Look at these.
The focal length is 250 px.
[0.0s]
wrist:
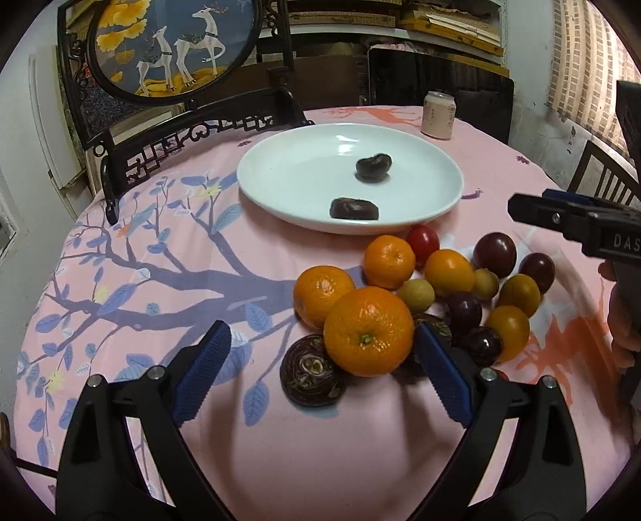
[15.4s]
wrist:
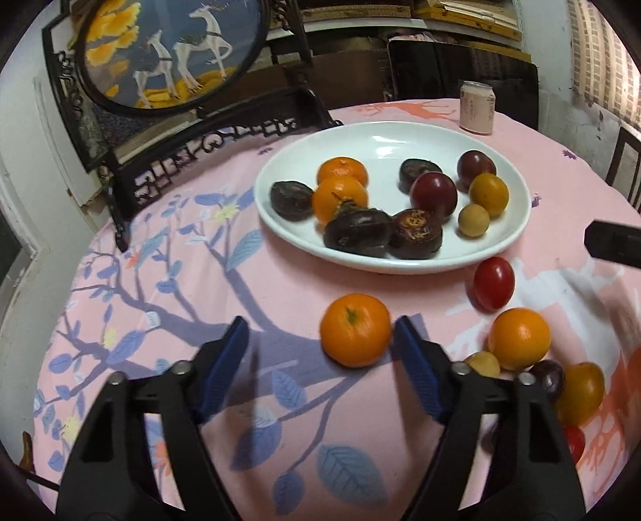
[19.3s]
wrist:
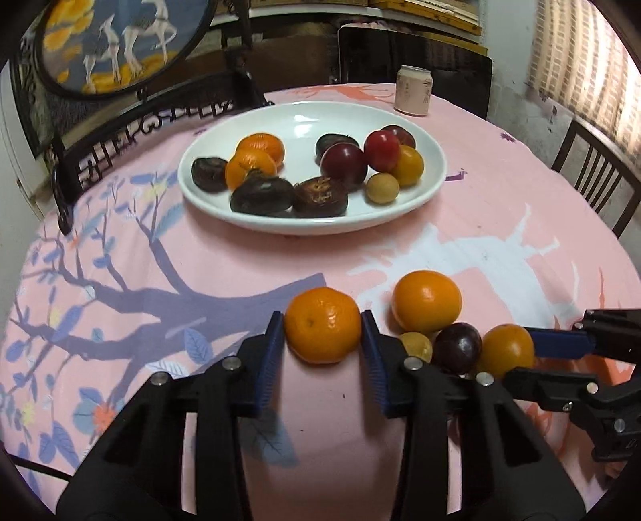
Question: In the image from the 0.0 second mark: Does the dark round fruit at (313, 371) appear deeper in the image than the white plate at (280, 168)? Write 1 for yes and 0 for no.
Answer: 0

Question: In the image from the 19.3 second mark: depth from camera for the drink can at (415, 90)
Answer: 32.6 centimetres

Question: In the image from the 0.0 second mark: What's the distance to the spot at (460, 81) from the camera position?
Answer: 135.7 centimetres

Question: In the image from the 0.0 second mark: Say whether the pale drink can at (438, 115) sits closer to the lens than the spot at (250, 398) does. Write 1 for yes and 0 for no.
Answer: 0

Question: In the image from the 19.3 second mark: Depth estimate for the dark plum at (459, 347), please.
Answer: 9.6 centimetres

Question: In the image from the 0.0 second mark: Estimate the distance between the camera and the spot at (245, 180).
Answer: 23.3 centimetres

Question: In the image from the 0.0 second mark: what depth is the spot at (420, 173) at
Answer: 28.4 centimetres

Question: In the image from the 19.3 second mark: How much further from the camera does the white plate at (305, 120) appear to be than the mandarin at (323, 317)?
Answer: 18.4 centimetres

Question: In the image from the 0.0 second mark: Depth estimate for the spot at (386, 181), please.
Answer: 27.0 centimetres

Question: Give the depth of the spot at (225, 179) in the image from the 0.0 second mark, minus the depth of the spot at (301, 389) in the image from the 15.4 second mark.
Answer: 18.0 centimetres

